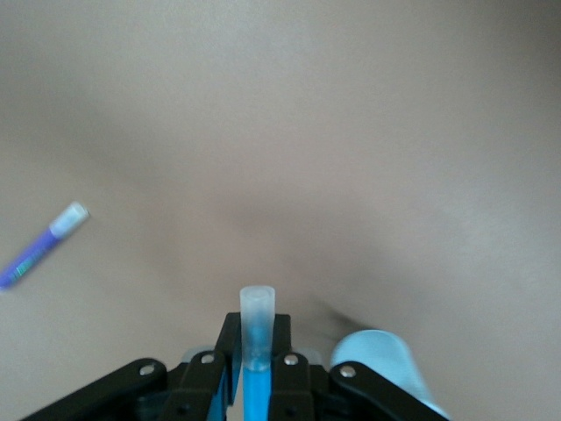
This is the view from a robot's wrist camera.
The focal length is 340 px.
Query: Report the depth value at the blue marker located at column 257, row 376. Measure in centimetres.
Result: ~15.2 cm
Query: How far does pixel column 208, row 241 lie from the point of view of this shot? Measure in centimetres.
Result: ~33.6 cm
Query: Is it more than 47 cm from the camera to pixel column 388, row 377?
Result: Nope
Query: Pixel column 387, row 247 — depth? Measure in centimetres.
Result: ~33.2 cm
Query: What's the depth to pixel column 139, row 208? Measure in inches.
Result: ~13.0 in
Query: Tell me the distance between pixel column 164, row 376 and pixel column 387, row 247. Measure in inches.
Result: ~10.3 in
